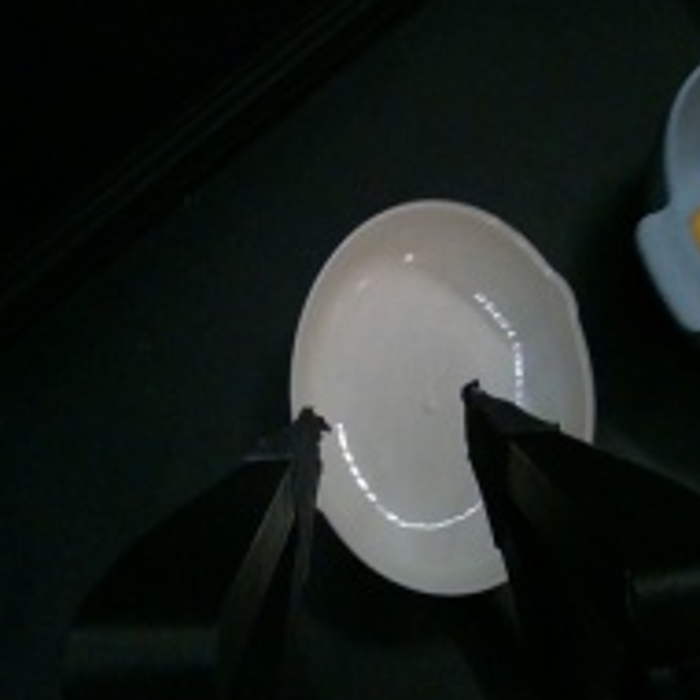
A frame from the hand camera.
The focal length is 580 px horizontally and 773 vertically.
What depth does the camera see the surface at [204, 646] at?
7.1 centimetres.
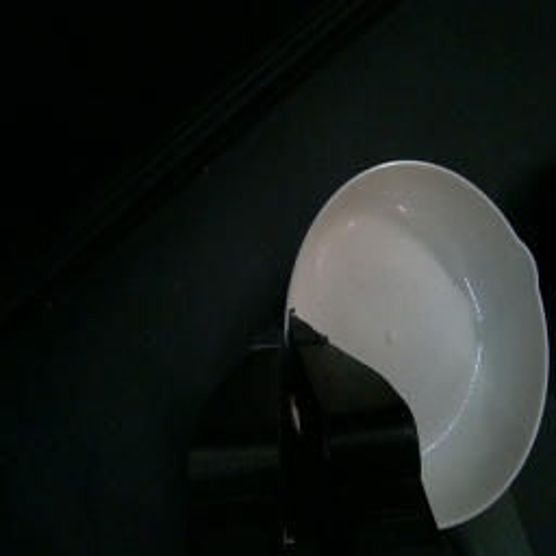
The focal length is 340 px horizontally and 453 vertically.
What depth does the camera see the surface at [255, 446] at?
7.1 centimetres.
